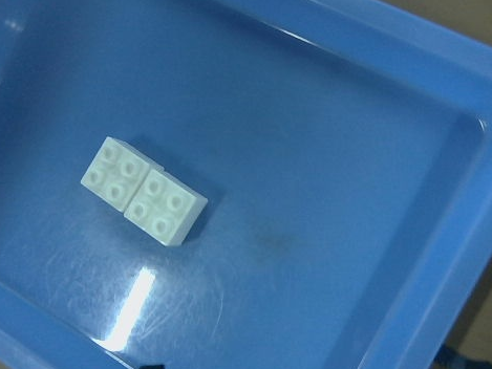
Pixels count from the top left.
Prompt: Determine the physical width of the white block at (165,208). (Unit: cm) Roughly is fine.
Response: About 4 centimetres

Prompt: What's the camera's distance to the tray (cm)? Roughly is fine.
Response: About 27 centimetres

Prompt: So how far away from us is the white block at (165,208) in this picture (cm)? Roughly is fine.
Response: About 27 centimetres

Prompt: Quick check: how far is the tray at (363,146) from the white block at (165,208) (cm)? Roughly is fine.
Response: About 12 centimetres

